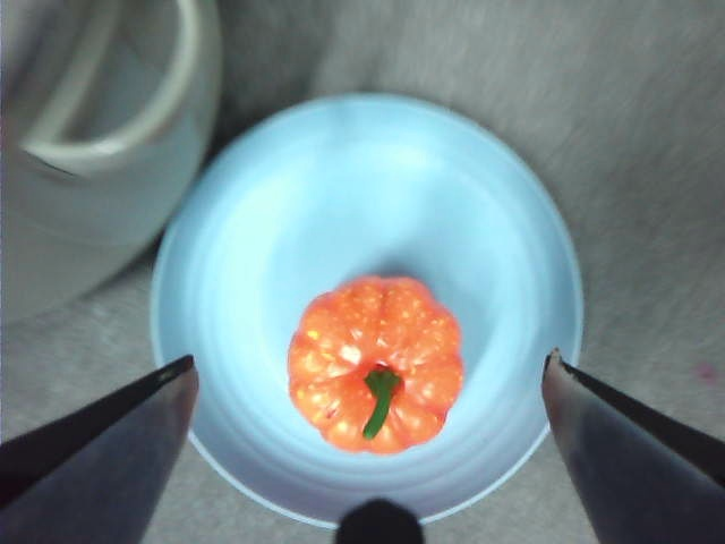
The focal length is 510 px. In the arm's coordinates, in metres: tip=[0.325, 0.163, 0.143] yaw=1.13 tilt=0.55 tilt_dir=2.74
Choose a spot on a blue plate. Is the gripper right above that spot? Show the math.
Blue plate: pixel (346, 187)
Going straight down, the gripper lands at: (374, 366)
Gap right in the picture ≈ -0.016 m
Gap up in the picture ≈ 0.091 m
Picture right, in the arm's axes = (cos(yaw), sin(yaw)) = (cos(1.13), sin(1.13)) = (0.427, 0.904)
Picture up, in the arm's axes = (-sin(yaw), cos(yaw)) = (-0.904, 0.427)
Move = gap right * picture right + gap up * picture up = -0.016 * (0.427, 0.904) + 0.091 * (-0.904, 0.427) = (-0.089, 0.024) m
Goal = tip + move = (0.325, 0.163) + (-0.089, 0.024) = (0.236, 0.187) m
Distance to move = sqrt((-0.089)^2 + 0.024^2) = 0.092 m
Lined up (within 0.02 m)? 0.092 >= 0.02, so no
